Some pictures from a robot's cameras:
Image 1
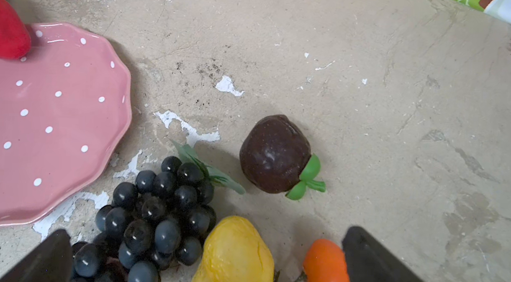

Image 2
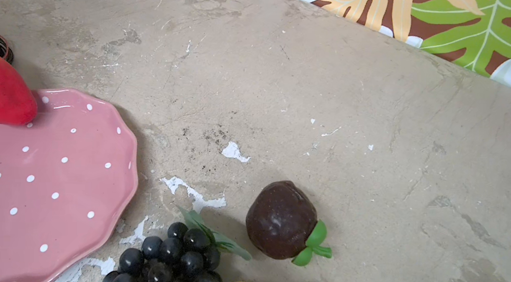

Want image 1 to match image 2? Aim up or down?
up
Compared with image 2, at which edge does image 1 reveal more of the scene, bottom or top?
bottom
